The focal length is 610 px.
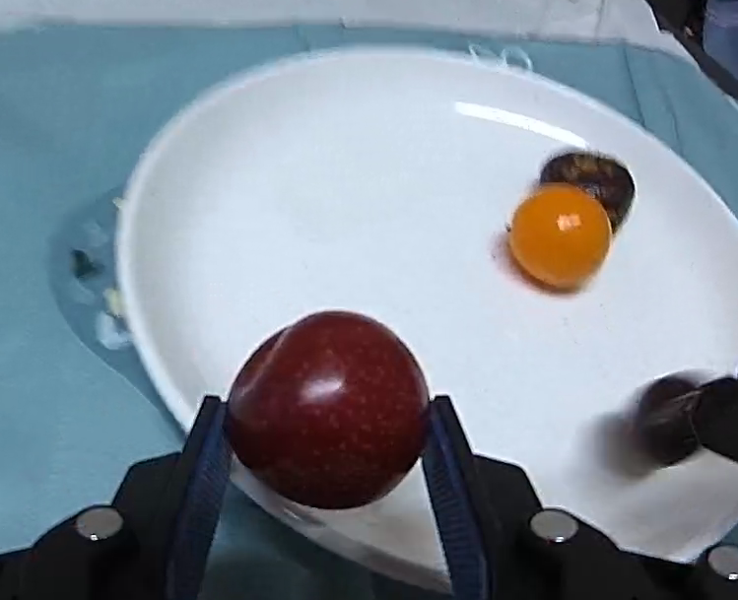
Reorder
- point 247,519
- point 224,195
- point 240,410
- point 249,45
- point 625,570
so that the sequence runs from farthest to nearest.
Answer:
1. point 249,45
2. point 224,195
3. point 247,519
4. point 240,410
5. point 625,570

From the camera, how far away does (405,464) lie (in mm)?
107

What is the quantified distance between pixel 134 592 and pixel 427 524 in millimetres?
106

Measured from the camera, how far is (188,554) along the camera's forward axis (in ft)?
0.26

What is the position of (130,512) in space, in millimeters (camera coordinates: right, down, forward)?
(-35, 32, 82)

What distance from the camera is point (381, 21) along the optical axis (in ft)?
1.25

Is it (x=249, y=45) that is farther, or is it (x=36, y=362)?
(x=249, y=45)

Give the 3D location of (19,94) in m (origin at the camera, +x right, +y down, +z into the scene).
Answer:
(-0.181, -0.105, 0.264)

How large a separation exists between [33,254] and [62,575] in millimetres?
169

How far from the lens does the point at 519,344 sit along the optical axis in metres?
0.21

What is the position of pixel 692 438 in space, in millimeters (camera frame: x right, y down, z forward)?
(89, 39, 146)

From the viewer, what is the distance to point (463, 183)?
10.57 inches

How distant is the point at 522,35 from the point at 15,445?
1.245 feet

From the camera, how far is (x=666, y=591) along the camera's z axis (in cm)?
7.0

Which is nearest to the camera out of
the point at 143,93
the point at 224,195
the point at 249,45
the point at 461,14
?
the point at 224,195

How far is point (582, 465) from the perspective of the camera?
0.18 metres

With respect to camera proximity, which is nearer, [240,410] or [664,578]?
[664,578]

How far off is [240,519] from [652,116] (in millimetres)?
310

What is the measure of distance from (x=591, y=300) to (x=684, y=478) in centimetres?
8.4

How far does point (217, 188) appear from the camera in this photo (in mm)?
225

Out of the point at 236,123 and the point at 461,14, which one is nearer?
the point at 236,123

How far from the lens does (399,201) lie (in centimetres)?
25.4

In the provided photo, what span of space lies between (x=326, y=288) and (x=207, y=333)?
50mm
